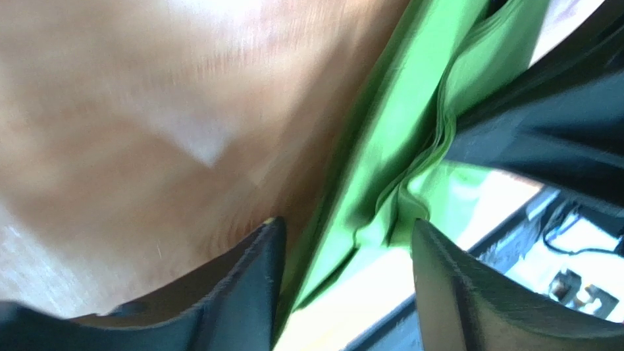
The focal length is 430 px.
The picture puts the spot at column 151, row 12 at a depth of 0.086 m.
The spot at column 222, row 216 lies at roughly 0.134 m from the camera.
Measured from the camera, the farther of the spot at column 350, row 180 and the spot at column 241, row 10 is the spot at column 350, row 180.
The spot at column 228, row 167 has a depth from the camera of 0.123 m.
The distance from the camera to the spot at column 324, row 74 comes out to 0.124 m.
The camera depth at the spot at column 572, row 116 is 0.143 m.
